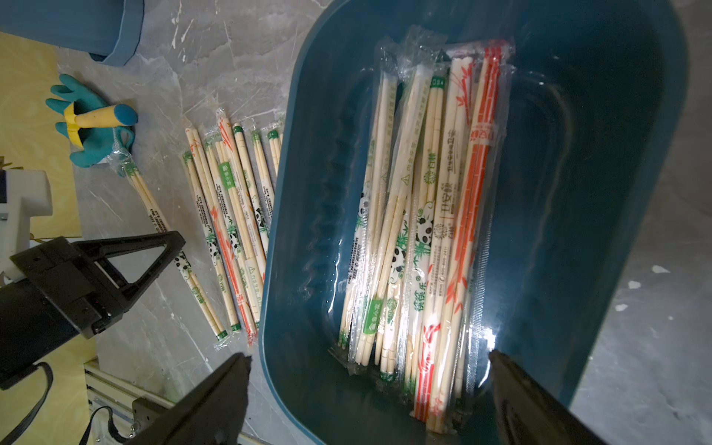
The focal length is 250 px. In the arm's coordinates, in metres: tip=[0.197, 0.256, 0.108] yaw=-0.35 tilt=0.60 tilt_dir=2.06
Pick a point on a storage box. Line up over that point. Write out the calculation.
Storage box: at (308, 154)
Where the gripper would land: (416, 294)
Offset right in the image ≈ -0.063 m
Offset up in the image ≈ 0.086 m
Image right, in the arm's axes = (cos(yaw), sin(yaw)) = (cos(-0.35), sin(-0.35)) = (0.939, -0.343)
Image up, in the arm's axes = (-sin(yaw), cos(yaw)) = (0.343, 0.939)
Move = offset right × image right + offset up × image up = -0.063 × (0.939, -0.343) + 0.086 × (0.343, 0.939) = (-0.030, 0.102) m
Goal = tip + move = (0.197, 0.256) + (-0.030, 0.102) = (0.167, 0.358) m
Distance to move = √((-0.030)² + 0.102²) = 0.106 m
Lined up to begin with (within 0.02 m)? 0.106 ≥ 0.02, so no
